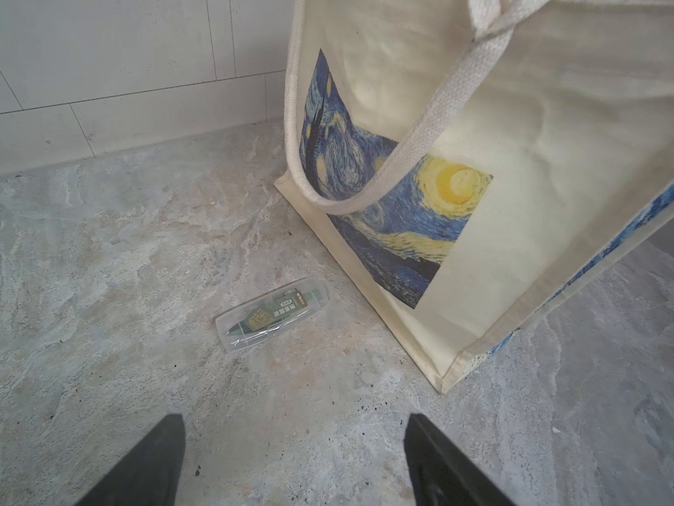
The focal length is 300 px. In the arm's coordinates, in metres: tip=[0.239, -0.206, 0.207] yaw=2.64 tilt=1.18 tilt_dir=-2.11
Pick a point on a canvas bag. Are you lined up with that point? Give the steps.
Canvas bag: at (509, 117)
Spot straight below the gripper: (278, 486)
Error right in the picture ≈ 0.114 m
Error up in the picture ≈ 0.132 m
Picture right, in the arm's axes = (cos(yaw), sin(yaw)) = (cos(2.64), sin(2.64)) = (-0.877, 0.481)
Picture up, in the arm's axes = (-sin(yaw), cos(yaw)) = (-0.481, -0.877)
Move = error right · picture right + error up · picture up = 0.114 · (-0.877, 0.481) + 0.132 · (-0.481, -0.877) = (-0.163, -0.061) m
Goal = tip + move = (0.239, -0.206) + (-0.163, -0.061) = (0.076, -0.267) m
Distance to move = √((-0.163)² + (-0.061)²) = 0.174 m
Lined up (within 0.02 m)? 0.174 ≥ 0.02, so no
